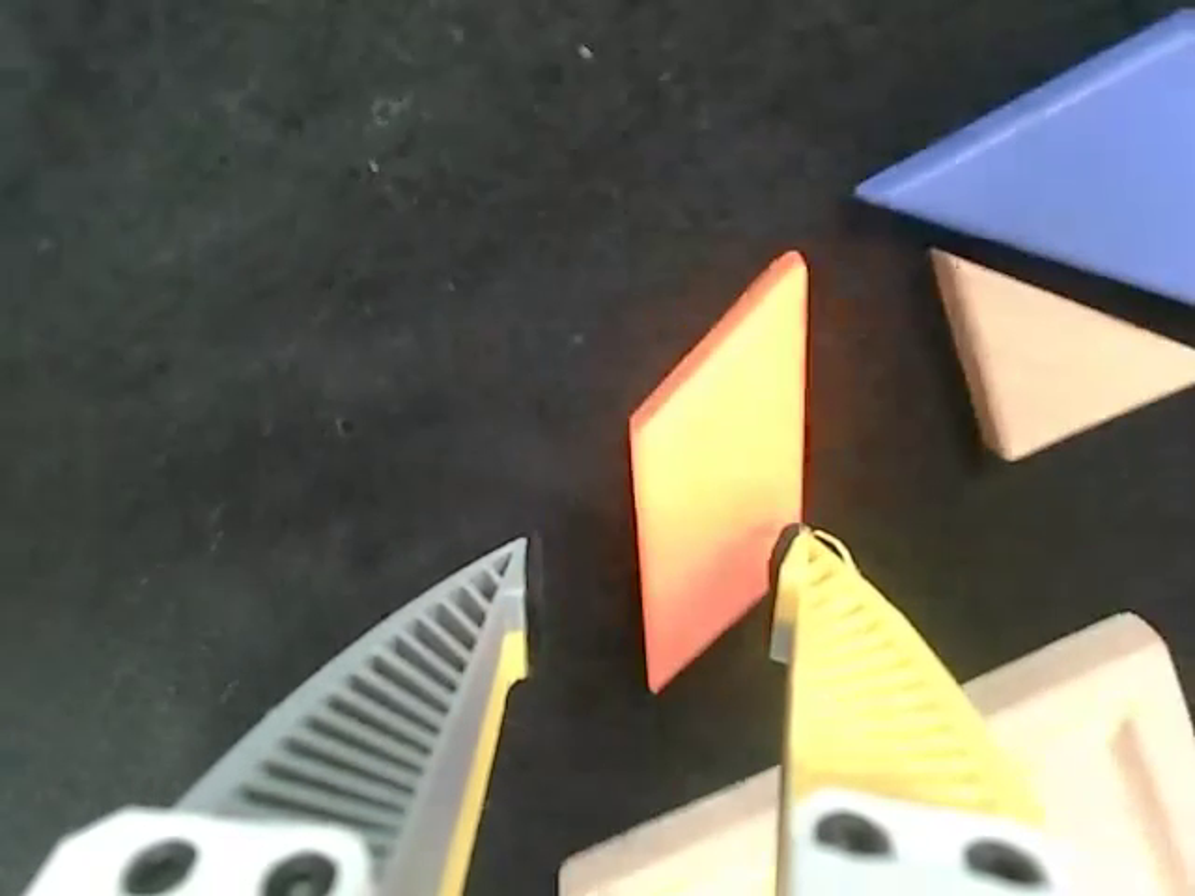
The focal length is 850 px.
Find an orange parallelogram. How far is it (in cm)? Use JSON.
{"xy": [719, 430], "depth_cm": 12.8}
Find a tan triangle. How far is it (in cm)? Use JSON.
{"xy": [1055, 368], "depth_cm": 12.4}
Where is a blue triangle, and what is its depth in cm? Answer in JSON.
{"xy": [1076, 176], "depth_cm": 11.4}
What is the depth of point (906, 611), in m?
0.149
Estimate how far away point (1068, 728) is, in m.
0.155
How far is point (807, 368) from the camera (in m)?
0.129
